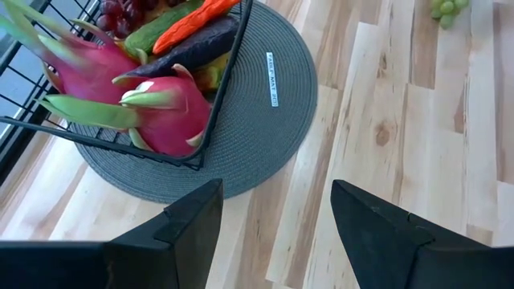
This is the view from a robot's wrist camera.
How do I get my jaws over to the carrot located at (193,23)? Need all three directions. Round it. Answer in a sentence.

The end effector reaches the carrot located at (193,23) with its fingertips after moving 9 centimeters left, 9 centimeters up and 24 centimeters forward.

